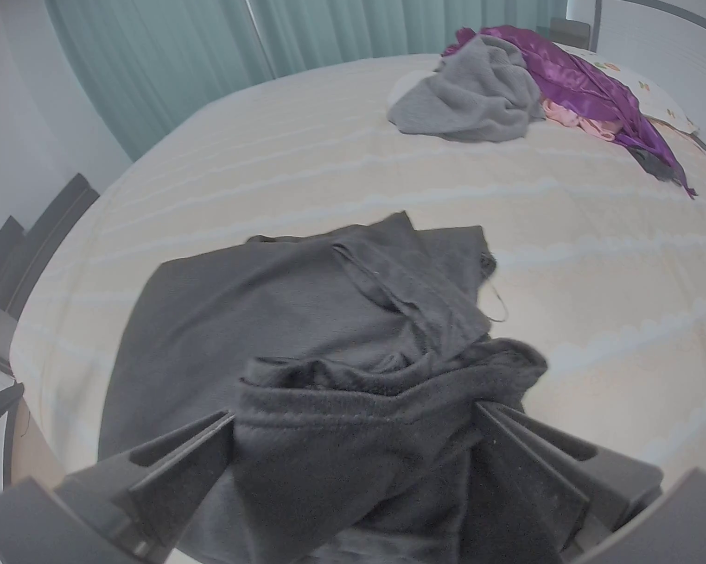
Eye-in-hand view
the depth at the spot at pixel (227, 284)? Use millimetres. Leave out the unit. 154
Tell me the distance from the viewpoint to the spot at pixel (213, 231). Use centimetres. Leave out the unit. 23.7
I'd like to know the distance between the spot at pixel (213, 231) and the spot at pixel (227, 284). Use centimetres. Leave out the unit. 11.9
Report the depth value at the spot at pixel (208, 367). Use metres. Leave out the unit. 0.127
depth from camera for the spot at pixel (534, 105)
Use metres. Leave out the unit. 0.243
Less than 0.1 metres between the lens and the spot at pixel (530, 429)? yes
